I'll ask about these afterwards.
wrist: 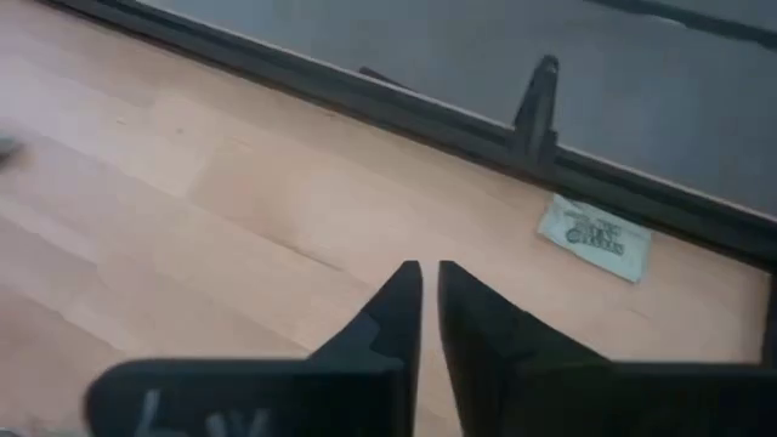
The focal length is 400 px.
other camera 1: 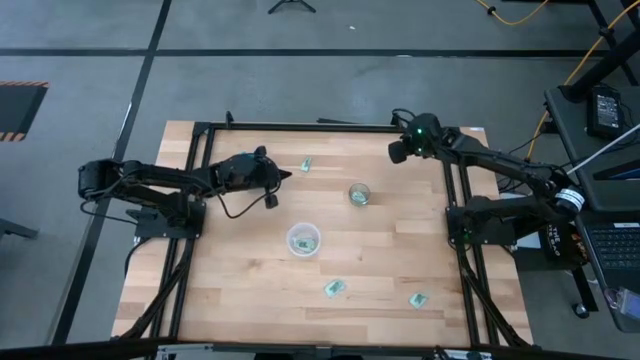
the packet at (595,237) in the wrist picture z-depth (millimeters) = 239
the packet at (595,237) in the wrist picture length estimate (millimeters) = 65
